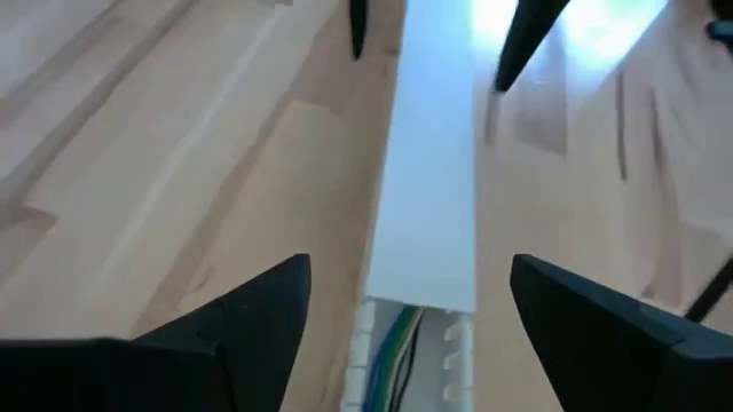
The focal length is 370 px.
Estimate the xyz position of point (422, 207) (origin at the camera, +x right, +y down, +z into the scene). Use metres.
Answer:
(0.027, -0.001, 0.191)

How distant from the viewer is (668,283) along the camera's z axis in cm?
24.9

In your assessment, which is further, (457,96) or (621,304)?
(457,96)

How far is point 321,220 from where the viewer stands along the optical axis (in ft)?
0.77

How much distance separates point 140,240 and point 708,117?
478 millimetres

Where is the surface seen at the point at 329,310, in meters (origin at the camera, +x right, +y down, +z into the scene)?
(-0.023, 0.057, 0.209)

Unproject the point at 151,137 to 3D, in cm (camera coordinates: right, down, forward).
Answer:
(-14.7, -4.8, 24.8)

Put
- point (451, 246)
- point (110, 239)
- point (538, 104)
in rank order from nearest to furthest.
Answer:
point (451, 246) < point (110, 239) < point (538, 104)

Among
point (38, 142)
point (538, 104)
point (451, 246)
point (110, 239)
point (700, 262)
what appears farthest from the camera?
point (538, 104)

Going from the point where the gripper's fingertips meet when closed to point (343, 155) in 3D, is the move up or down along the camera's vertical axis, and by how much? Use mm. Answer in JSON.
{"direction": "up", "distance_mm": 57}

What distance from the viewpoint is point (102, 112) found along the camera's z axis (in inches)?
9.94

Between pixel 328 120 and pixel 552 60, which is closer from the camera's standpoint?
pixel 328 120

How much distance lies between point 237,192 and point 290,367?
0.548 ft

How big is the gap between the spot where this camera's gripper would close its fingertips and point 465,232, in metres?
0.09

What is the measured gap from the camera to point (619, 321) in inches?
2.53

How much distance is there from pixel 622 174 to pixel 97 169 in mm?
378

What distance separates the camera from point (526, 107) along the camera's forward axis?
31.6 cm

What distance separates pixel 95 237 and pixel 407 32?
23.6 centimetres

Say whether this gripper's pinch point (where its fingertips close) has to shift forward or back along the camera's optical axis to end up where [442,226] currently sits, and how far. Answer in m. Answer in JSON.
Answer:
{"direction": "forward", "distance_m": 0.078}

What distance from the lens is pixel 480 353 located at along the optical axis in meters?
0.21

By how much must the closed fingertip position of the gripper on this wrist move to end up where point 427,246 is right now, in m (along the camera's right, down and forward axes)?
(0.018, -0.001, 0.071)

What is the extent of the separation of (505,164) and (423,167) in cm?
10.7

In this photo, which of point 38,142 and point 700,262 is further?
point 700,262

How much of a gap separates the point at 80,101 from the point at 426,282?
264mm

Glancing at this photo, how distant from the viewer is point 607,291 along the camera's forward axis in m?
0.08

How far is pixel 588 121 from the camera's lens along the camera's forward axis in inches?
12.51

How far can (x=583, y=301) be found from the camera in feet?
0.24
